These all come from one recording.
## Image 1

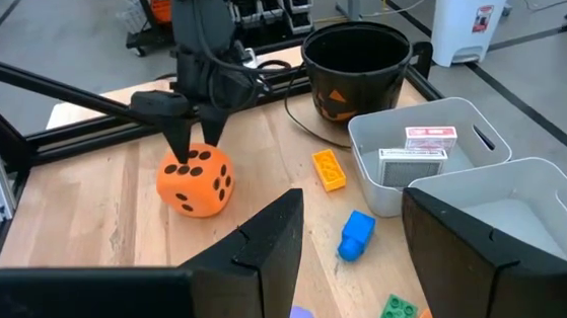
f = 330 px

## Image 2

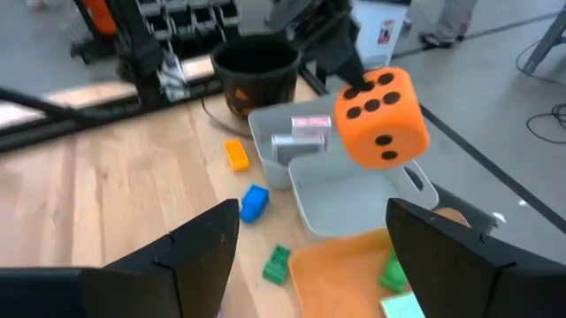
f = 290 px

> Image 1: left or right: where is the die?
Left
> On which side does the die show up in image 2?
Right
